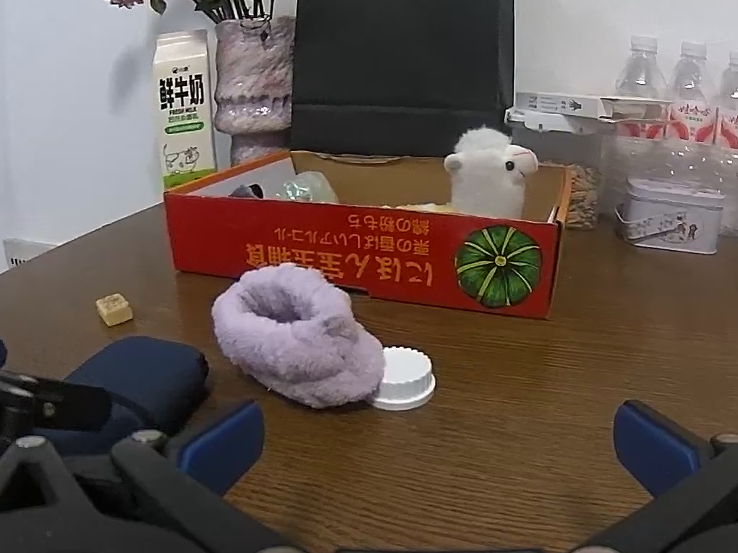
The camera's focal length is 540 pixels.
The width of the white lid is 2.8 cm.
Going straight from the tin at x=675, y=213 to the white lid at x=404, y=379 covers 37.1 cm.
In this image, the depth of the tin is roughly 50.8 cm.
